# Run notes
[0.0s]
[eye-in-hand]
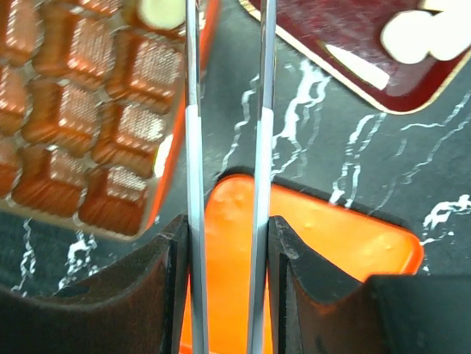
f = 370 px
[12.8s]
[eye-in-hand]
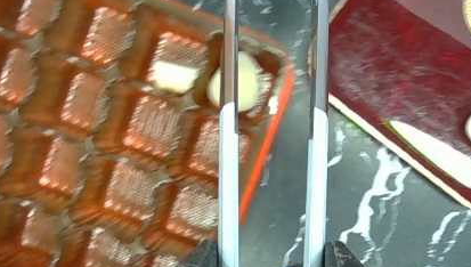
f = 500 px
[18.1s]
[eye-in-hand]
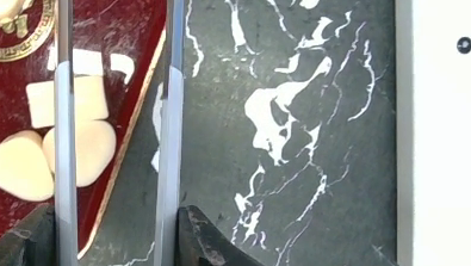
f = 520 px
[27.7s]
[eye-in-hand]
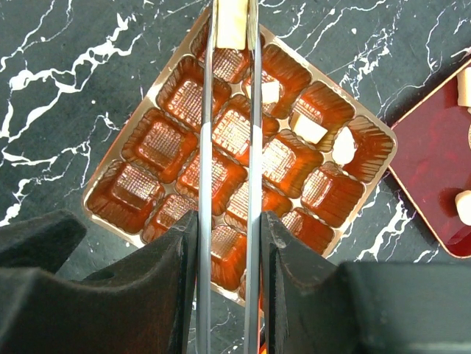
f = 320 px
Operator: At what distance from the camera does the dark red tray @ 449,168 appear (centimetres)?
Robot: 32.2 centimeters
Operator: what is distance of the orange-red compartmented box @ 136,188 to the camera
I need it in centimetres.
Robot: 27.3 centimeters
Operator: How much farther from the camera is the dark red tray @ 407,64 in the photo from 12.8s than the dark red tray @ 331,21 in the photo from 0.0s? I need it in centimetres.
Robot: 5.5 centimeters
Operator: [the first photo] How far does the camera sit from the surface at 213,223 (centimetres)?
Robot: 31.3 centimeters
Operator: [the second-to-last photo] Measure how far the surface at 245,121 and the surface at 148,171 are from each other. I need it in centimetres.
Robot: 5.6 centimeters
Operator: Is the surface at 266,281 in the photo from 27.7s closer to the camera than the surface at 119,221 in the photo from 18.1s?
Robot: Yes
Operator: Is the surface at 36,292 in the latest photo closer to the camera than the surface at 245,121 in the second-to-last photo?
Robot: Yes
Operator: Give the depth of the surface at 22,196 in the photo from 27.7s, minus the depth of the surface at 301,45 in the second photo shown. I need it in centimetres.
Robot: -4.9 centimeters
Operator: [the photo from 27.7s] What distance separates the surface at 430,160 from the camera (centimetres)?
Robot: 31.8 centimeters
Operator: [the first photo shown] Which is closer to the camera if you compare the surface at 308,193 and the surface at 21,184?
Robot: The surface at 21,184
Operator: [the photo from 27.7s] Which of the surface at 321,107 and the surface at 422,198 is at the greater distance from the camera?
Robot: The surface at 422,198
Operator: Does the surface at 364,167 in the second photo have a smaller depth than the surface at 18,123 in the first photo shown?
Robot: No
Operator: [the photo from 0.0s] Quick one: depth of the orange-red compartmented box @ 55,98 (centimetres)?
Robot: 26.2 centimeters
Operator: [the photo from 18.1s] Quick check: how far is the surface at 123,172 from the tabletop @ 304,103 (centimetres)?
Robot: 9.9 centimeters
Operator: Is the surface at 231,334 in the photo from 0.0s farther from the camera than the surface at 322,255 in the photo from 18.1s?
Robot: Yes
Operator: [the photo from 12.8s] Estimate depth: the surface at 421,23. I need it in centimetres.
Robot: 31.7 centimeters
